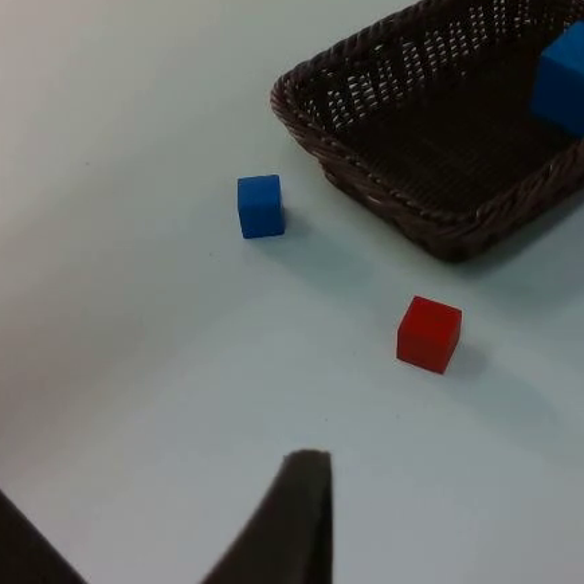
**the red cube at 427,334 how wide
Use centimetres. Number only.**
3.2

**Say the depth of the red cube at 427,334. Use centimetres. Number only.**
45.5

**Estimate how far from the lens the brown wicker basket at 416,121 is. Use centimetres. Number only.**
60.6

